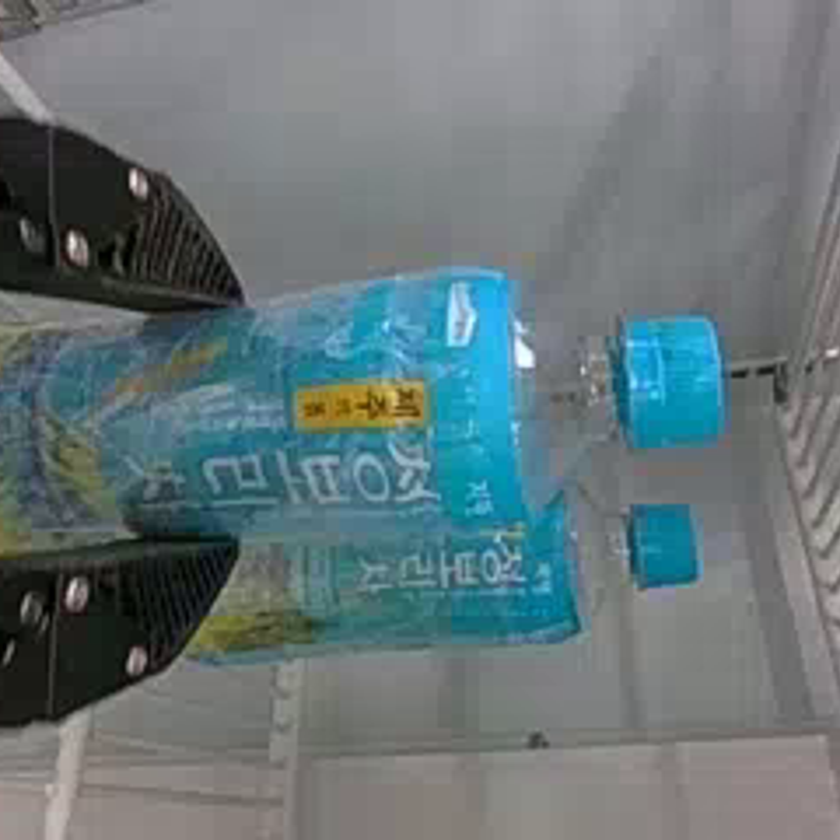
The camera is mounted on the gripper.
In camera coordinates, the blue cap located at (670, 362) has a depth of 18 cm.
